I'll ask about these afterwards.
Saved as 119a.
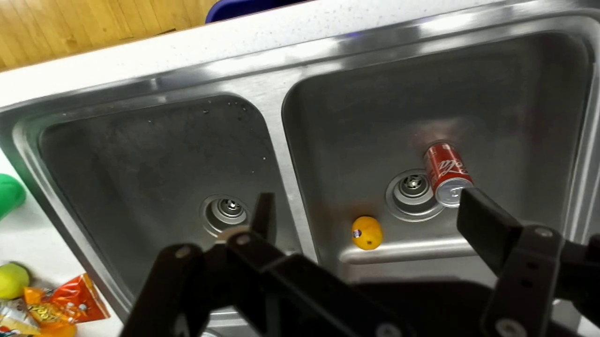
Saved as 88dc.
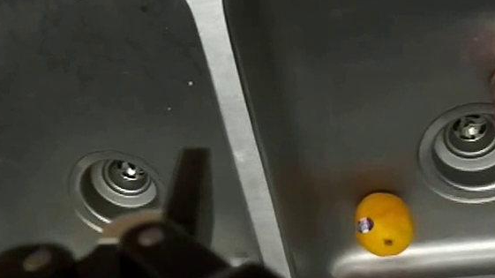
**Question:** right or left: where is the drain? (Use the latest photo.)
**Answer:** right

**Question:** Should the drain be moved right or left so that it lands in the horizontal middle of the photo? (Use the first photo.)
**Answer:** left

